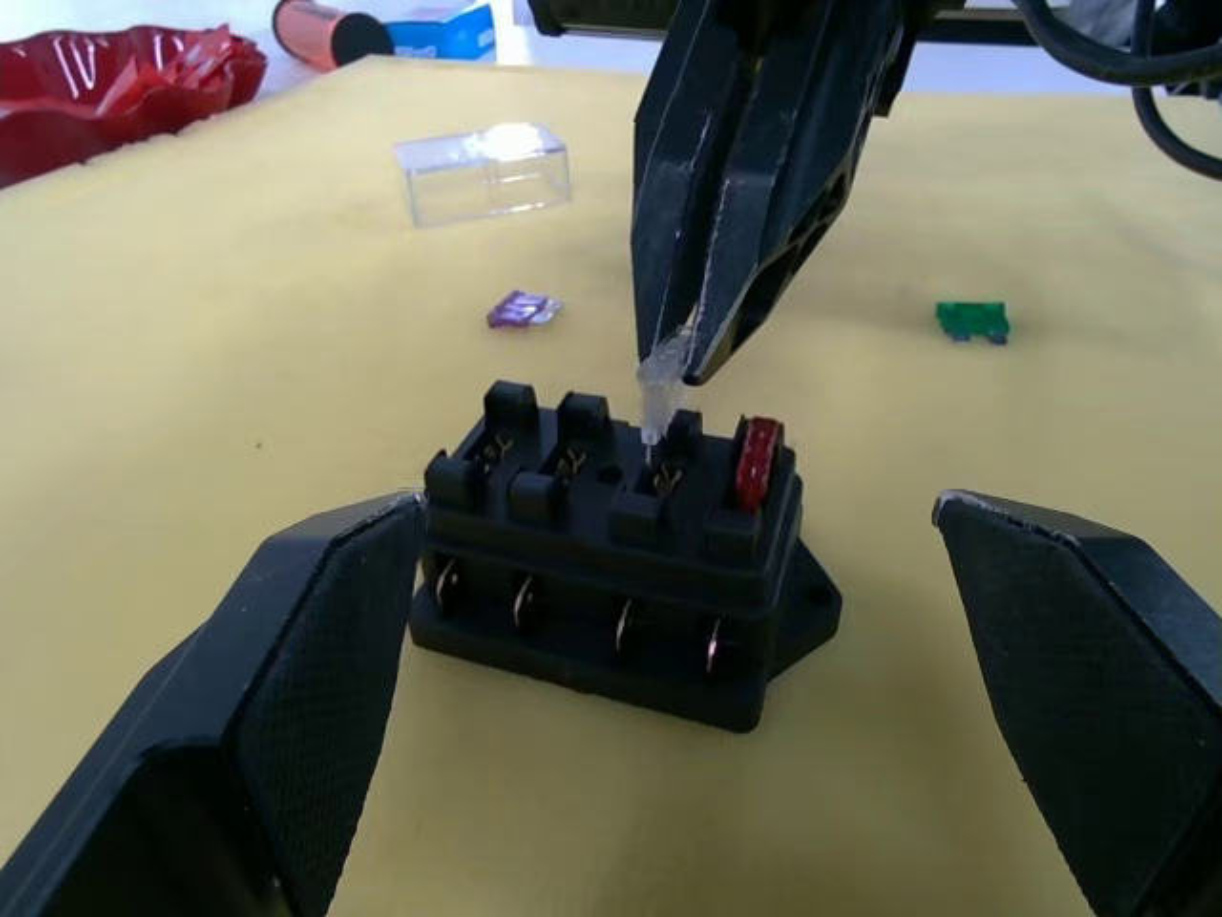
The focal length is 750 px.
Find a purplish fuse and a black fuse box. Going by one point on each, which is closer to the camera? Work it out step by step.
Purplish fuse: pixel (520, 310), depth: about 23.7 cm
Black fuse box: pixel (623, 556), depth: about 12.3 cm
Comparison: 12.3 < 23.7
Answer: black fuse box
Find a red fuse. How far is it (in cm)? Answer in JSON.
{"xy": [758, 459], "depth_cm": 12.2}
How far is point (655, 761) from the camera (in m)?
0.119
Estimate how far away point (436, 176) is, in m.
0.307
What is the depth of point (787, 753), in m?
0.118
